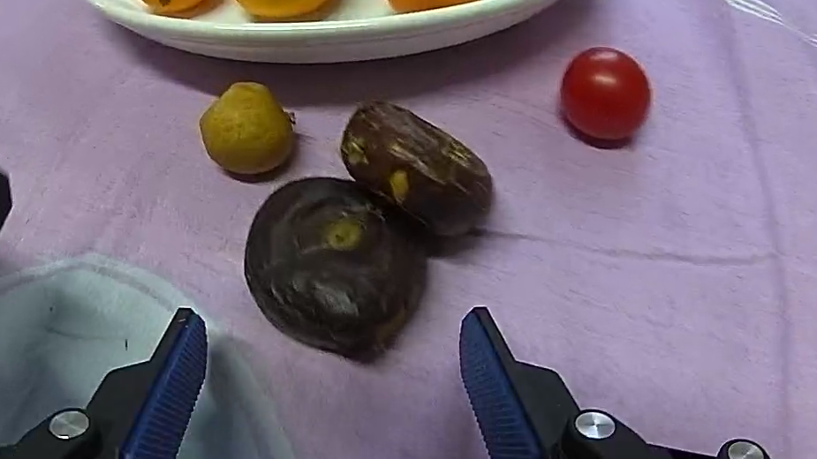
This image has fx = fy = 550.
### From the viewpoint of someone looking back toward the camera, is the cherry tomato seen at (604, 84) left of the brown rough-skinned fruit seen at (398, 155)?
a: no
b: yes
b

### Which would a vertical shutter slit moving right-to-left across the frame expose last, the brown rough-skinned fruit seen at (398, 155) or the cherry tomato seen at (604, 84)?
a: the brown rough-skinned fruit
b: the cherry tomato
a

